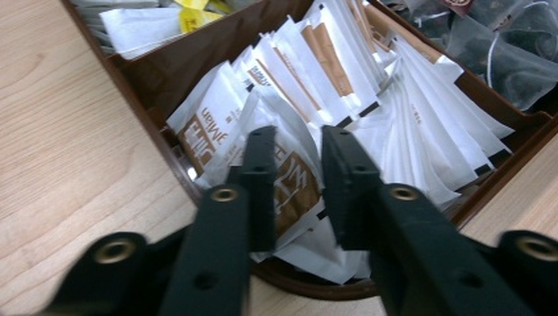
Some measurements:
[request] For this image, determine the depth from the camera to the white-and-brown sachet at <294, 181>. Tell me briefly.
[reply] It's about 11.1 cm away.
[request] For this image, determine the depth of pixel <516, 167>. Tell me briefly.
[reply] It's about 10.1 cm away.
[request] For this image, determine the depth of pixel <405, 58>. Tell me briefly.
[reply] It's about 12.5 cm away.
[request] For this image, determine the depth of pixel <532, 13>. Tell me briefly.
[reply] It's about 14.2 cm away.
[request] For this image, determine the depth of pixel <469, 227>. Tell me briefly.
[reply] It's about 15.1 cm away.
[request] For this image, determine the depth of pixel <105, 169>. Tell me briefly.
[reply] It's about 15.3 cm away.
